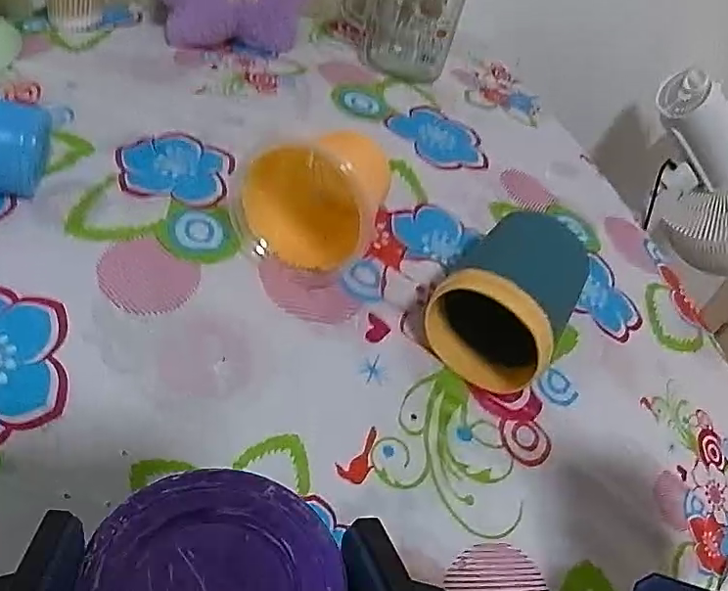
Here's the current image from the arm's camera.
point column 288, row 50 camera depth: 52.3 cm.
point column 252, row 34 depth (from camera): 49.4 cm.
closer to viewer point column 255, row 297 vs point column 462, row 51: Point column 255, row 297.
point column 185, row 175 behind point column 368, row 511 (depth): 11.7 cm.
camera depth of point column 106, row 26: 49.4 cm.
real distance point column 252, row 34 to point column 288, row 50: 4.0 cm.
